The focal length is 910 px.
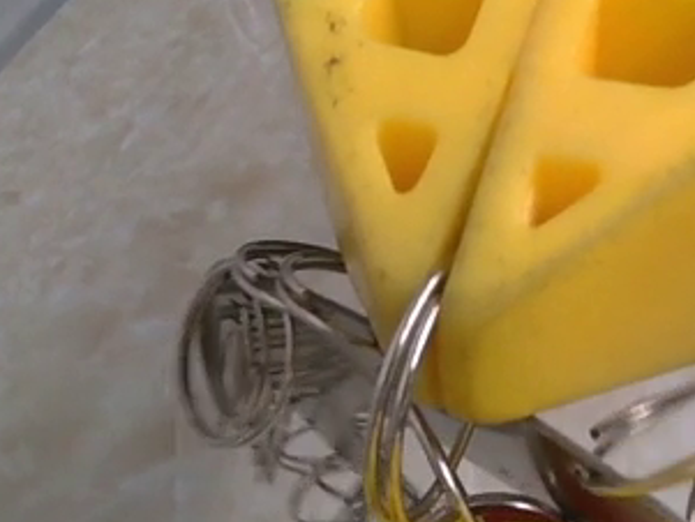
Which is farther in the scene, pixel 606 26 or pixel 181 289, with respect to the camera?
pixel 181 289

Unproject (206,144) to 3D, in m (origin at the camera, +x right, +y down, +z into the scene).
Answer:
(-0.081, -0.070, 0.558)

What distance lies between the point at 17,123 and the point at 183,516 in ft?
1.05

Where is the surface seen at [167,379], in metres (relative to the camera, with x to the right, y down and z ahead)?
(-0.083, 0.056, 0.446)

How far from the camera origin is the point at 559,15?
0.231 feet

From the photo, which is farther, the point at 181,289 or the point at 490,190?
the point at 181,289

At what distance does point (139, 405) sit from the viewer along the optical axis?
440 mm

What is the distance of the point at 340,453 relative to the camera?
0.39 meters

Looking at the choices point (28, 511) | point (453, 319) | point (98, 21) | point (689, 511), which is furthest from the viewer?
point (98, 21)

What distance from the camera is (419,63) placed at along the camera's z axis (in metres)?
0.07

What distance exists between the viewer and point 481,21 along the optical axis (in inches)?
2.86

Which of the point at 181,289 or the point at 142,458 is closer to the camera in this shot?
the point at 142,458

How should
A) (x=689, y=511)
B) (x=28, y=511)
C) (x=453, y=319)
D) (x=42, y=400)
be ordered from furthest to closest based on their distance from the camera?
1. (x=42, y=400)
2. (x=28, y=511)
3. (x=689, y=511)
4. (x=453, y=319)

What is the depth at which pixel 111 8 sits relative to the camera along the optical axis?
26.90 inches

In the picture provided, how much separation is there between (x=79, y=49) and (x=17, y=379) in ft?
0.91

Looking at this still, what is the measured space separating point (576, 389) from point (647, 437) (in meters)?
0.32

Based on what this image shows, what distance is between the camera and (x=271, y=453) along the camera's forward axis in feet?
1.33

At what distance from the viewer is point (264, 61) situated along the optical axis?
0.60 meters

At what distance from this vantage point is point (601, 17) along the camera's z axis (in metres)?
0.07

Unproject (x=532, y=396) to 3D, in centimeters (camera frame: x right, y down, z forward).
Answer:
(1.5, 1.1, 7.4)

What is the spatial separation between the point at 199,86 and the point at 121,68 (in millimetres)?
66
